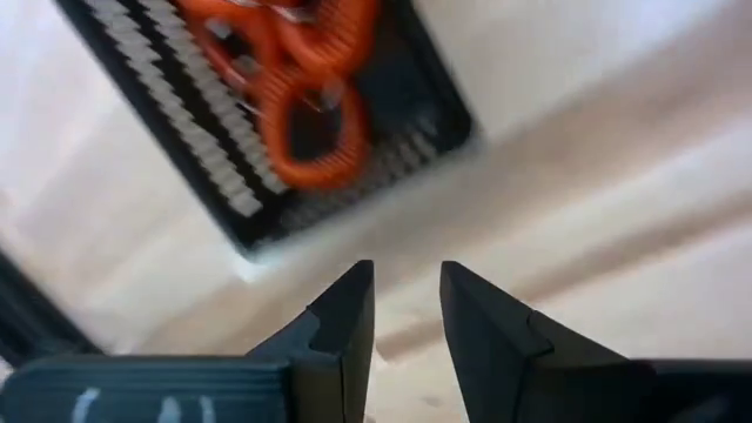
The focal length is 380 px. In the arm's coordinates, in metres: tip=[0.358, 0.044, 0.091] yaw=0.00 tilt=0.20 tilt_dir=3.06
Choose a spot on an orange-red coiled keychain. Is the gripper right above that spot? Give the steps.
Orange-red coiled keychain: pixel (311, 46)
Spot straight below the gripper: (434, 196)
Offset right in the picture ≈ -0.051 m
Offset up in the picture ≈ 0.068 m
Picture right, in the arm's axes = (cos(yaw), sin(yaw)) = (cos(0.00), sin(0.00)) = (1.000, 0.000)
Picture up, in the arm's axes = (-sin(yaw), cos(yaw)) = (0.000, 1.000)
Move = offset right × picture right + offset up × picture up = -0.051 × (1.000, 0.000) + 0.068 × (0.000, 1.000) = (-0.051, 0.068) m
New position = tip + move = (0.358, 0.044) + (-0.051, 0.068) = (0.307, 0.112) m
Distance to move = √((-0.051)² + 0.068²) = 0.085 m
Lined up (within 0.02 m)? 0.085 ≥ 0.02, so no
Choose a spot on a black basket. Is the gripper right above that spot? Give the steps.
Black basket: pixel (134, 33)
Spot straight below the gripper: (434, 196)
Offset right in the picture ≈ -0.124 m
Offset up in the picture ≈ 0.074 m
Picture right, in the arm's axes = (cos(yaw), sin(yaw)) = (cos(0.00), sin(0.00)) = (1.000, 0.000)
Picture up, in the arm's axes = (-sin(yaw), cos(yaw)) = (0.000, 1.000)
Move = offset right × picture right + offset up × picture up = -0.124 × (1.000, 0.000) + 0.074 × (0.000, 1.000) = (-0.124, 0.074) m
New position = tip + move = (0.358, 0.044) + (-0.124, 0.074) = (0.234, 0.118) m
Distance to move = √((-0.124)² + 0.074²) = 0.144 m
Lined up (within 0.02 m)? 0.144 ≥ 0.02, so no
